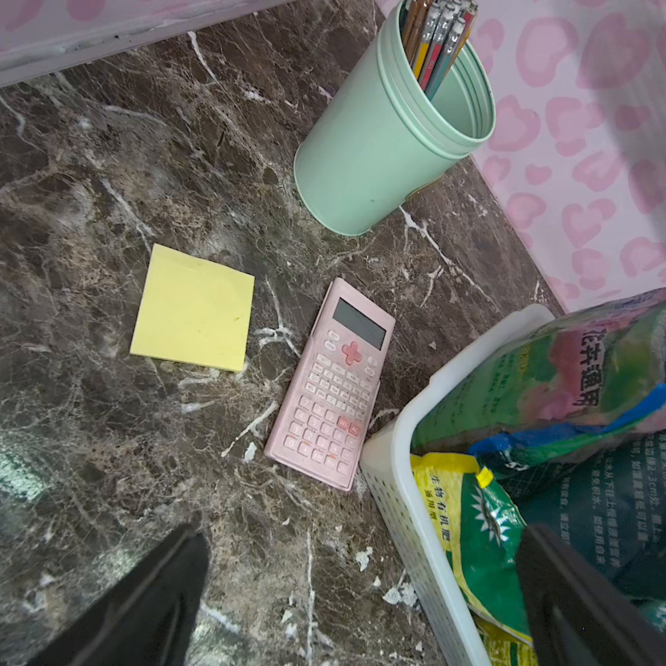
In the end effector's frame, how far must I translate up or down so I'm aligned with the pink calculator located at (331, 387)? 96 millimetres down
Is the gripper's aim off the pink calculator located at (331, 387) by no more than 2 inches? no
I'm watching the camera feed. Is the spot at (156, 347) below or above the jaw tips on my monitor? above
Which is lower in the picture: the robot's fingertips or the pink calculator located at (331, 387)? the robot's fingertips
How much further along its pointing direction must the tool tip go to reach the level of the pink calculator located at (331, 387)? 202 millimetres
